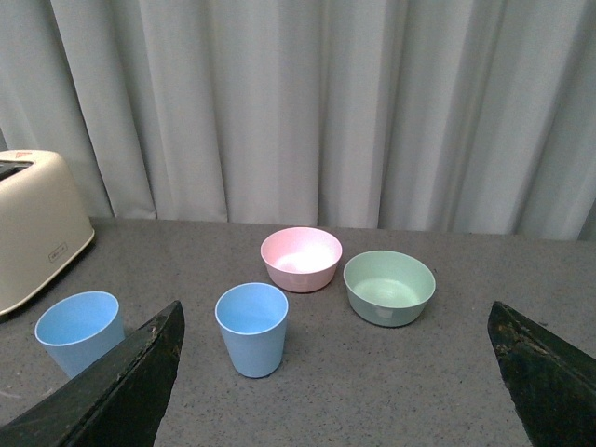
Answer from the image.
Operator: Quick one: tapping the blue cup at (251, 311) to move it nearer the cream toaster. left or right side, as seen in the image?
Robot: right
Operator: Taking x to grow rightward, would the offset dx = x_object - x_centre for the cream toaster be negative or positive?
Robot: negative
